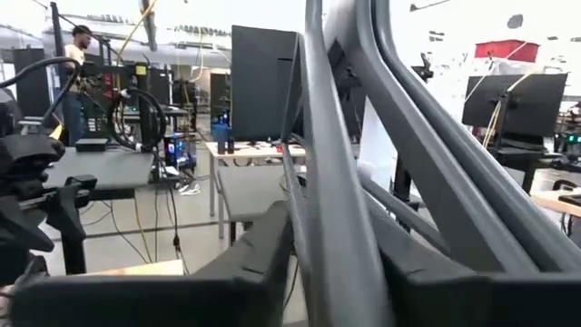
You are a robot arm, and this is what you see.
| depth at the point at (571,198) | 1.61 m. |
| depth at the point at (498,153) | 2.27 m. |
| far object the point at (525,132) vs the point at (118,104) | The point at (525,132). |
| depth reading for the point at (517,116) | 2.25 m. |
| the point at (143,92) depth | 1.26 m. |
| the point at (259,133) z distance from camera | 0.91 m. |
